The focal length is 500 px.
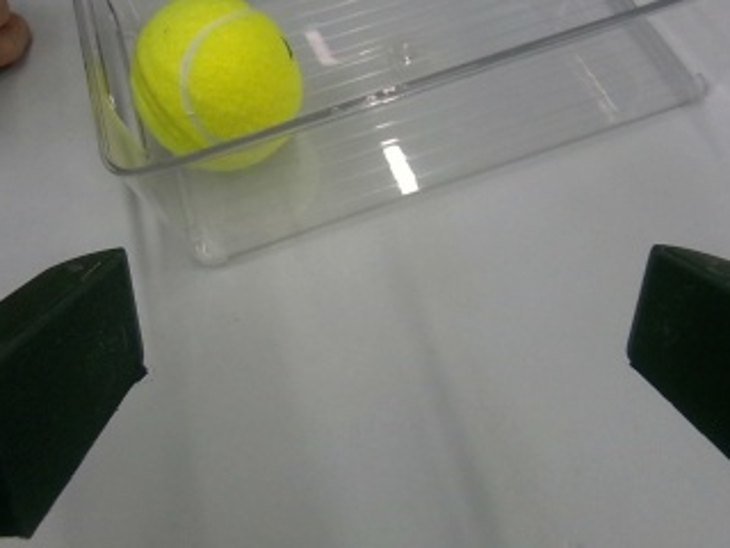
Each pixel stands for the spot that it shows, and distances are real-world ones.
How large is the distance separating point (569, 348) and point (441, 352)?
5.1cm

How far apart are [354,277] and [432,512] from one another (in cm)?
9.5

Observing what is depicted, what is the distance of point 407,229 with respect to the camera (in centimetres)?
22.1

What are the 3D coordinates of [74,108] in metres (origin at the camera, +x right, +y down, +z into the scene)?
(-0.152, -0.087, 0.253)

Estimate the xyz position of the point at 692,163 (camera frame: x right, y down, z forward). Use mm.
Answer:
(149, -50, 229)

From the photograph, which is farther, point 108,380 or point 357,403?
point 357,403

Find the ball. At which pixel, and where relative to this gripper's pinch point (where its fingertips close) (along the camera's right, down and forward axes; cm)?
[213,78], offset (-6.0, -7.7, 6.5)

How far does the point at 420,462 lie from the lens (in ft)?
0.608

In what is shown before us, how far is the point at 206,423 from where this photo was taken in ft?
0.629

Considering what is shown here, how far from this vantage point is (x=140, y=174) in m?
0.143

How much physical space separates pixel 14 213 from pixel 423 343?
0.201 metres

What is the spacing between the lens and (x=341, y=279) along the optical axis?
0.213m

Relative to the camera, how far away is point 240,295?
21.1cm

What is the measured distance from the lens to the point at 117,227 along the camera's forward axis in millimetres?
225

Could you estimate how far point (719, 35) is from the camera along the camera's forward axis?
256 mm

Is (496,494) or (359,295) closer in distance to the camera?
(496,494)

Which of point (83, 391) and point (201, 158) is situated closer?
point (83, 391)

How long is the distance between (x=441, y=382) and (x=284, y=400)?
6.2 centimetres
